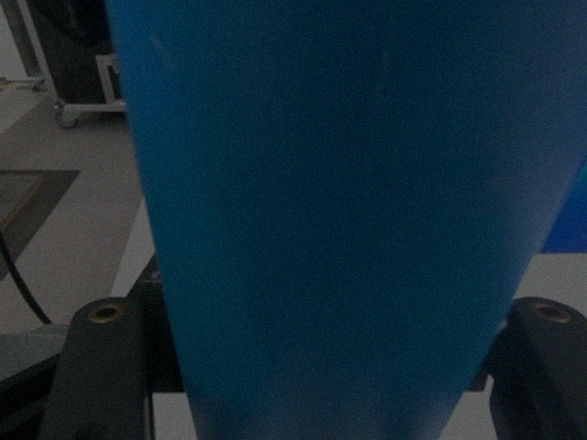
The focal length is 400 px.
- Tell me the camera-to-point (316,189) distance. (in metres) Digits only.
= 0.044
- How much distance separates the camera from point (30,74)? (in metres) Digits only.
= 2.152
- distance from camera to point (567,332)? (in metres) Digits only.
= 0.072
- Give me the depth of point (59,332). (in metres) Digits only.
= 0.337
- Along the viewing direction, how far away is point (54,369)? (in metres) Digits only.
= 0.069
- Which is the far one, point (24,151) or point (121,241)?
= point (24,151)
